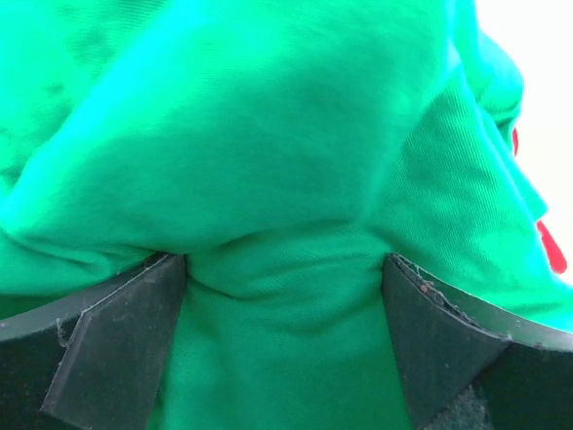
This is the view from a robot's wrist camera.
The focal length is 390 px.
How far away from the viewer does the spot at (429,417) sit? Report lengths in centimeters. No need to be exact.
That's 9 centimeters.
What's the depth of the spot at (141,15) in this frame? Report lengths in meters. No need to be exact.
Somewhere near 0.11 meters.
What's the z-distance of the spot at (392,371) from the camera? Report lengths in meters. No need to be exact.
Depth: 0.14 meters.
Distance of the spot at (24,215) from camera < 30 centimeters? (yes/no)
Yes.
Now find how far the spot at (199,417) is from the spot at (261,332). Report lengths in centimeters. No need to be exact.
Straight line: 4 centimeters.
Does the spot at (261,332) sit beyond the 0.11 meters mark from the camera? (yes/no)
Yes.
